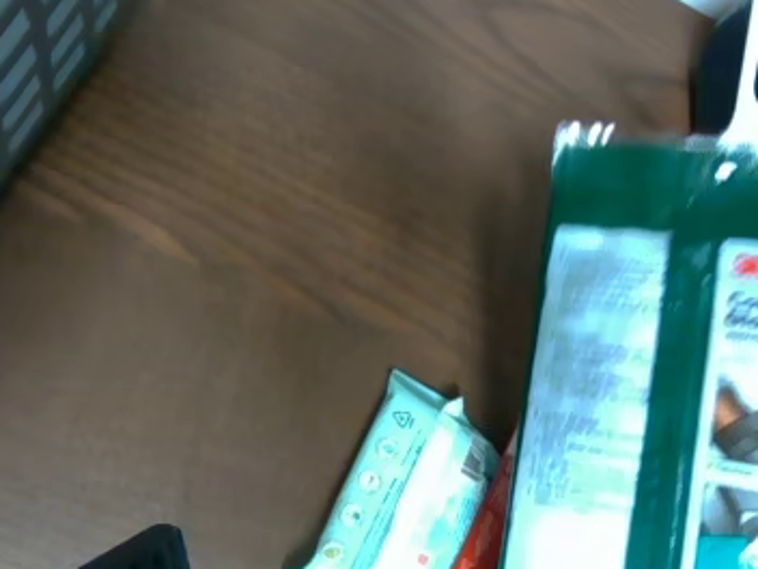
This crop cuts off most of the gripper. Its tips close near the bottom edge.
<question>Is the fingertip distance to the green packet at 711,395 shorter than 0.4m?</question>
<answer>yes</answer>
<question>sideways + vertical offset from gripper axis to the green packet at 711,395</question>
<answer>right by 0.090m, then down by 0.070m</answer>
